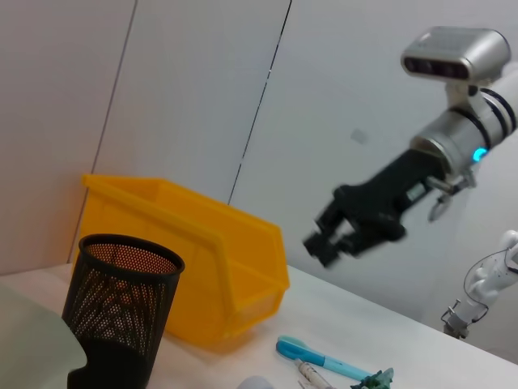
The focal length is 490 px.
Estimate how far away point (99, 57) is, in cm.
53.3
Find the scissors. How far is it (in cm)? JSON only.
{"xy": [316, 356], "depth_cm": 53.8}
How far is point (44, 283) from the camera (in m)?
0.532
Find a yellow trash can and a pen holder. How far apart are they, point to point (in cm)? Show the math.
Yellow trash can: at (202, 259), depth ≈ 47.2 cm
Pen holder: at (122, 305), depth ≈ 35.8 cm
Difference in the image plane ≈ 4.9 cm
Depth difference = 47.2 - 35.8 = 11.4 cm
Straight-line distance = √(difference in the image plane² + depth difference²) = √(4.9² + 11.4²) = 12.4 cm
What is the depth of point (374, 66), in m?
0.869
